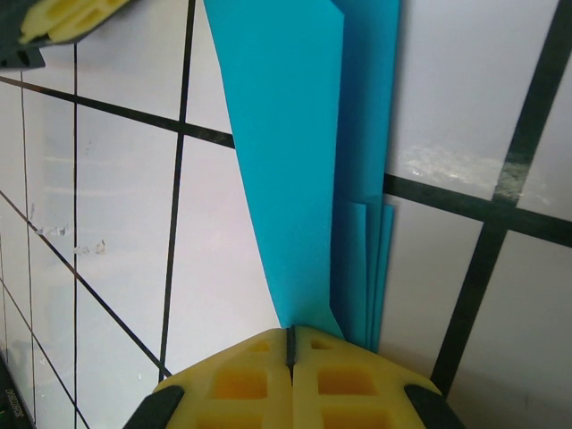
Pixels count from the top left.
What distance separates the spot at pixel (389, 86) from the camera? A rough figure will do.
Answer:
about 7 cm
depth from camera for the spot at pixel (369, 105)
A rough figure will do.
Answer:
about 7 cm
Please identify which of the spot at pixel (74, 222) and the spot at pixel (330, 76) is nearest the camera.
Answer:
the spot at pixel (330, 76)
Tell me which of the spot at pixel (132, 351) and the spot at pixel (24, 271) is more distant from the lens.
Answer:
the spot at pixel (24, 271)
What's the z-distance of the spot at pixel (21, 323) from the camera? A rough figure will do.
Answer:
about 32 cm
